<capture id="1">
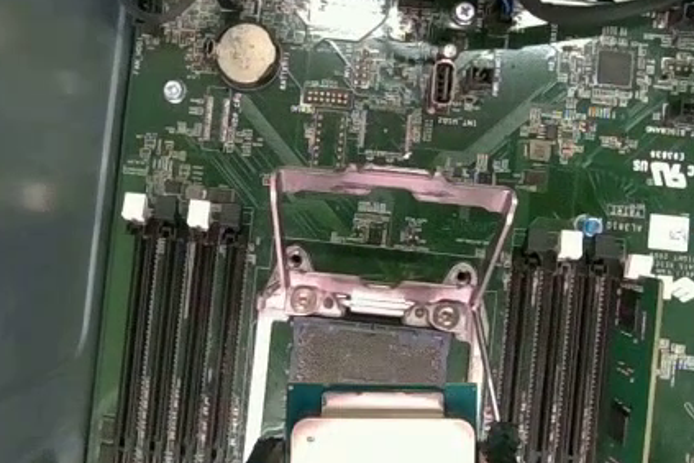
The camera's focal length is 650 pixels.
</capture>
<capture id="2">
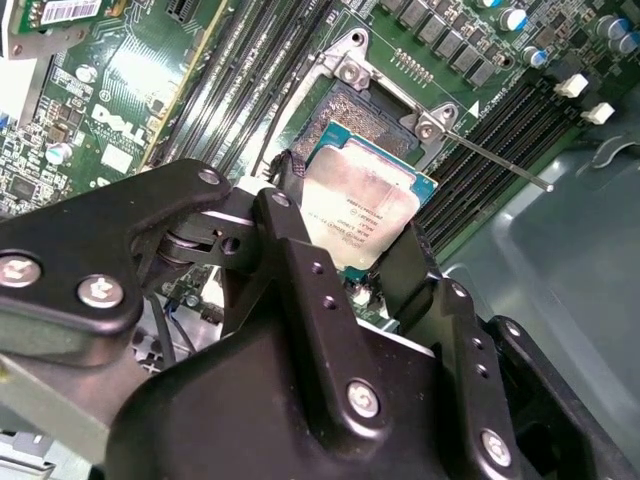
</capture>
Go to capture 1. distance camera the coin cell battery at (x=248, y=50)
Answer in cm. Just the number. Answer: 21.7
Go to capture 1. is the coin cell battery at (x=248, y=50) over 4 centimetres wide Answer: nope
